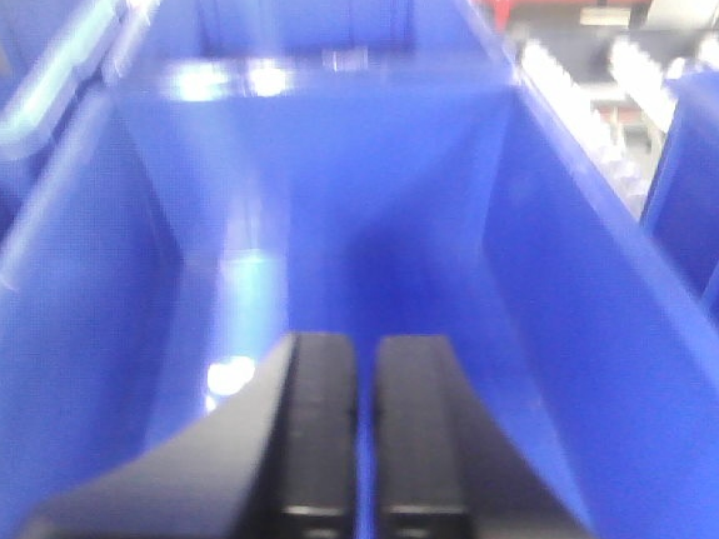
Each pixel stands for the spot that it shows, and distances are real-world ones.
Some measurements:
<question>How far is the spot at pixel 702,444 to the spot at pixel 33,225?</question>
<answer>distance from the spot at pixel 702,444 to the spot at pixel 33,225 is roughly 0.358 m</answer>
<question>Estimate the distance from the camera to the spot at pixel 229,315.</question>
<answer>The distance between the camera and the spot at pixel 229,315 comes out to 0.523 m.</answer>
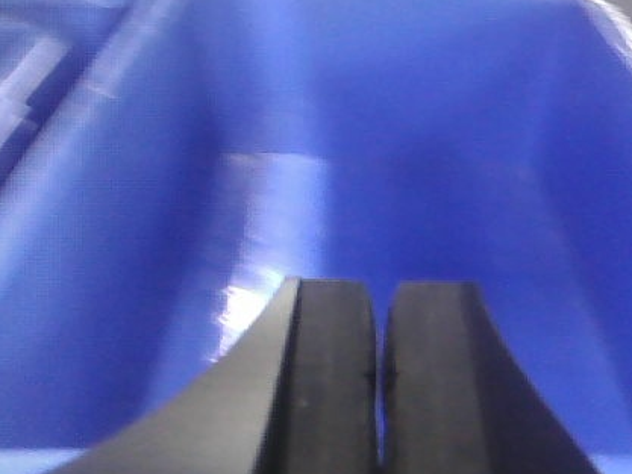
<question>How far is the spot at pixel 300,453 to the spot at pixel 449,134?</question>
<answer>distance from the spot at pixel 300,453 to the spot at pixel 449,134 is roughly 0.587 m</answer>
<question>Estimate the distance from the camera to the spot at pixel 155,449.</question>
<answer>The distance between the camera and the spot at pixel 155,449 comes out to 0.076 m.</answer>
